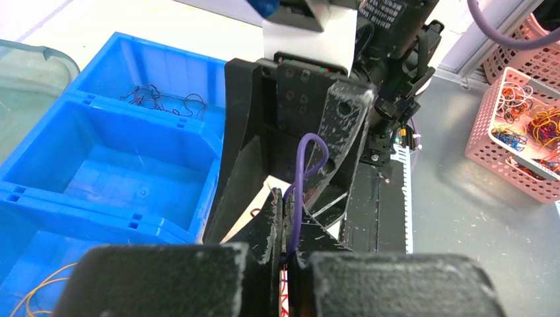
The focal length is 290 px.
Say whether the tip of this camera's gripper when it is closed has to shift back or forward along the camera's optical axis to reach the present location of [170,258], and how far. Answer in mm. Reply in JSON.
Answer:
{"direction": "back", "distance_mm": 117}

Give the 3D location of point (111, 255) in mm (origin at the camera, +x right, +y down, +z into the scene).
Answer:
(-20, 11, 33)

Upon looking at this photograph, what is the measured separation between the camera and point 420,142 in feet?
2.10

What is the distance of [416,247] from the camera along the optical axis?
19.79 inches

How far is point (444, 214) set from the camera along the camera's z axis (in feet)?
1.81

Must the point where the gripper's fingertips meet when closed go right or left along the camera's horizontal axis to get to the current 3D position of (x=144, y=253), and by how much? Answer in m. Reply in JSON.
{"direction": "left", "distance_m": 0.016}

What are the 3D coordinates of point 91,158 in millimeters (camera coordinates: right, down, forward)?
(-323, -1, 473)

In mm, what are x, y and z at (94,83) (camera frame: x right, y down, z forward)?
(-299, -118, 444)

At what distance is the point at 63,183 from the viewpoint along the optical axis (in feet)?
1.41

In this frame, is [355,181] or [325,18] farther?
[355,181]

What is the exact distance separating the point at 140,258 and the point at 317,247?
0.167 ft

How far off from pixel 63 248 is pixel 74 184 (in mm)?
100

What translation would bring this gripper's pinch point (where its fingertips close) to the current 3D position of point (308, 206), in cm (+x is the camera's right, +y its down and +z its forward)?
(1.4, 0.9, 2.1)

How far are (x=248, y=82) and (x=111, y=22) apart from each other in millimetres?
675

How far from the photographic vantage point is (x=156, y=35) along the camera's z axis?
0.66m

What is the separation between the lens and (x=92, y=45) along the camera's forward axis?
1.991 feet

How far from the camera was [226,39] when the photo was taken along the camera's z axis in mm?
697

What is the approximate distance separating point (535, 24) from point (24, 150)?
3.350 feet

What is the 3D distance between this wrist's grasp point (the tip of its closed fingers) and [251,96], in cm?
6.5

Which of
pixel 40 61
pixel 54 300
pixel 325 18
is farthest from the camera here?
pixel 40 61

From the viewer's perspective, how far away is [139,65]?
0.52 metres

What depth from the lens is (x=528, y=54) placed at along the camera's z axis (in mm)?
705

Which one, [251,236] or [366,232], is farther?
[366,232]

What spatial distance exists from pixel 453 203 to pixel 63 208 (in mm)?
643

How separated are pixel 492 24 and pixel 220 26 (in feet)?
2.21

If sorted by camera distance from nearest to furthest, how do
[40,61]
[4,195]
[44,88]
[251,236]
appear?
[251,236]
[4,195]
[40,61]
[44,88]
